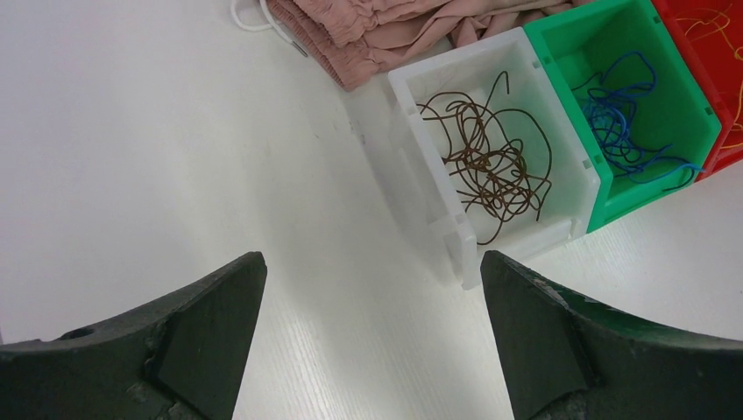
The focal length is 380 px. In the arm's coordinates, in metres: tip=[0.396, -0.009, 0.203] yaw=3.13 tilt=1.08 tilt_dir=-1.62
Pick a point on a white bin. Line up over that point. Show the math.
White bin: pixel (463, 70)
Going straight down, the gripper lands at: (360, 274)
Gap right in the image ≈ 0.084 m
Gap up in the image ≈ 0.165 m
Image right, in the arm's axes = (cos(yaw), sin(yaw)) = (cos(3.13), sin(3.13)) = (-1.000, 0.012)
Image up, in the arm's axes = (-sin(yaw), cos(yaw)) = (-0.012, -1.000)
Move = gap right × image right + gap up × image up = 0.084 × (-1.000, 0.012) + 0.165 × (-0.012, -1.000) = (-0.086, -0.164) m
Target = tip + move = (0.396, -0.009) + (-0.086, -0.164) = (0.310, -0.173) m
Distance to move = √((-0.086)² + (-0.164)²) = 0.185 m
Lined up to begin with (within 0.02 m)? 0.185 ≥ 0.02, so no
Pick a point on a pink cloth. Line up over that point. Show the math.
Pink cloth: pixel (362, 35)
Going straight down, the gripper lands at: (360, 274)
Gap right in the image ≈ 0.001 m
Gap up in the image ≈ 0.205 m
Image right, in the arm's axes = (cos(yaw), sin(yaw)) = (cos(3.13), sin(3.13)) = (-1.000, 0.012)
Image up, in the arm's axes = (-sin(yaw), cos(yaw)) = (-0.012, -1.000)
Move = gap right × image right + gap up × image up = 0.001 × (-1.000, 0.012) + 0.205 × (-0.012, -1.000) = (-0.003, -0.205) m
Target = tip + move = (0.396, -0.009) + (-0.003, -0.205) = (0.393, -0.214) m
Distance to move = √((-0.003)² + (-0.205)²) = 0.205 m
Lined up to begin with (within 0.02 m)? 0.205 ≥ 0.02, so no
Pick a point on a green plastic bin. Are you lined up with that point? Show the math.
Green plastic bin: pixel (583, 37)
Going straight down, the gripper lands at: (360, 274)
Gap right in the image ≈ 0.214 m
Gap up in the image ≈ 0.223 m
Image right, in the arm's axes = (cos(yaw), sin(yaw)) = (cos(3.13), sin(3.13)) = (-1.000, 0.012)
Image up, in the arm's axes = (-sin(yaw), cos(yaw)) = (-0.012, -1.000)
Move = gap right × image right + gap up × image up = 0.214 × (-1.000, 0.012) + 0.223 × (-0.012, -1.000) = (-0.217, -0.220) m
Target = tip + move = (0.396, -0.009) + (-0.217, -0.220) = (0.179, -0.229) m
Distance to move = √((-0.217)² + (-0.220)²) = 0.309 m
Lined up (within 0.02 m)? 0.309 ≥ 0.02, so no
